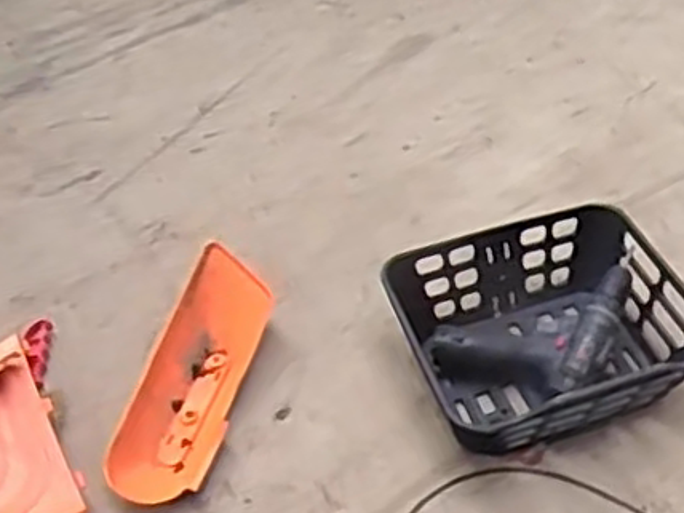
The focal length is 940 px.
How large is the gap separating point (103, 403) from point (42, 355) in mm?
124

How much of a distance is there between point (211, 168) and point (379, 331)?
40.5 cm

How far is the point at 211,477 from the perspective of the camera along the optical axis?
3.402 ft

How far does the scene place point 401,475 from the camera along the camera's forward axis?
1.02 meters

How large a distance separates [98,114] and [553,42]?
30.06 inches

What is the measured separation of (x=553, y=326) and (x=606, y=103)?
53.1 cm

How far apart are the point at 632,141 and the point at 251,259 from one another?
2.003ft

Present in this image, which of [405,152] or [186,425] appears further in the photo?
[405,152]

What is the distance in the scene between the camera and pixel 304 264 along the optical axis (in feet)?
4.09

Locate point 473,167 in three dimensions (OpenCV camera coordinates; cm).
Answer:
(19.7, -13.3, 138.7)

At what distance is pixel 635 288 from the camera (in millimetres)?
1101

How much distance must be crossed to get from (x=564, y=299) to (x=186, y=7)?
0.96 meters

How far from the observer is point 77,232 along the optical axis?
1328 mm

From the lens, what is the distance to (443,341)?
109.6 cm

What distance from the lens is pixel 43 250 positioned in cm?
130.9

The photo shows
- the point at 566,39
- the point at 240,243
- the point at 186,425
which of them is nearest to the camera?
the point at 186,425

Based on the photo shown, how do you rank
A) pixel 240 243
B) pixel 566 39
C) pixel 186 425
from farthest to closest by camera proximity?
pixel 566 39 → pixel 240 243 → pixel 186 425

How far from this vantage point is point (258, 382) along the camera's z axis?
1.11 metres

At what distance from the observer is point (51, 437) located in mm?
1052

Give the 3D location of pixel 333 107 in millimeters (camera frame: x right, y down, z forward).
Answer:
(-14, -238, 1506)

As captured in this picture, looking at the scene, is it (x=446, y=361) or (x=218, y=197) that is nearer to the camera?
(x=446, y=361)

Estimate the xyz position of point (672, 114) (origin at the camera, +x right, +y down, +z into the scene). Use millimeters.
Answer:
(523, -225, 1454)

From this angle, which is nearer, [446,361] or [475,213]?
[446,361]
